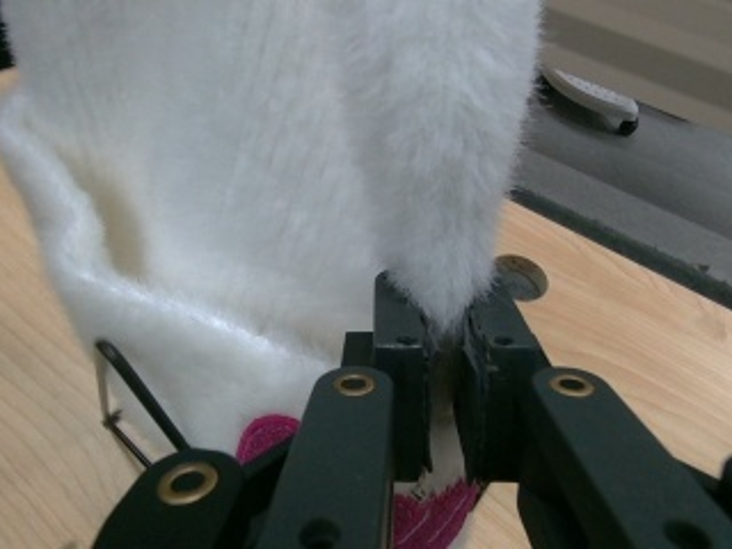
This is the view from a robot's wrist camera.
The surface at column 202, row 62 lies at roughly 139 mm from the camera.
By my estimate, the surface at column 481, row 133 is 88 mm from the camera.
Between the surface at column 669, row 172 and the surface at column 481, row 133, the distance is 1788 mm.
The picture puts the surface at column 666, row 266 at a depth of 1276 mm.
